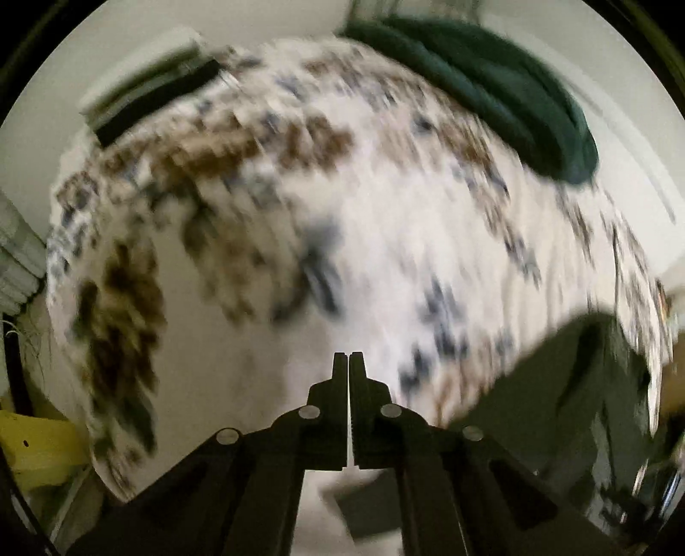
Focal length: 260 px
Camera distance of point 226,147? Answer: Along the camera's viewing axis, point 226,147 is 243 mm out.
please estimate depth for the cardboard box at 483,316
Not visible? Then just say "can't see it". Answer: can't see it
Please compare point 321,460 and point 367,214 and say which is nearer to the camera. Answer: Of the two, point 321,460 and point 367,214, the one nearest the camera is point 321,460.
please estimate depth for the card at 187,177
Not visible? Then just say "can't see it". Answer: can't see it
What's the depth of the floral sheet at 385,223 in this frame? Not visible? Then just say "can't see it". Answer: Relative to the camera, the floral sheet at 385,223 sits at a depth of 243 mm.
